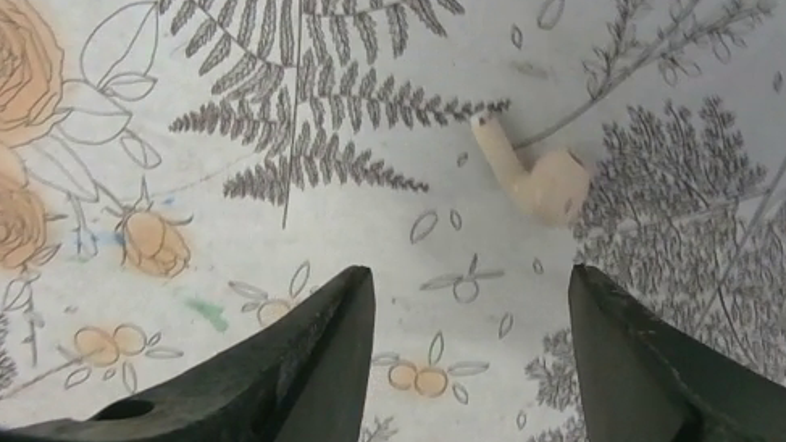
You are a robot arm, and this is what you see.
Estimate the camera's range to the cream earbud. Approximately 16.7 centimetres.
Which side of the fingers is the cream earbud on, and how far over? Right by 1.8 centimetres.
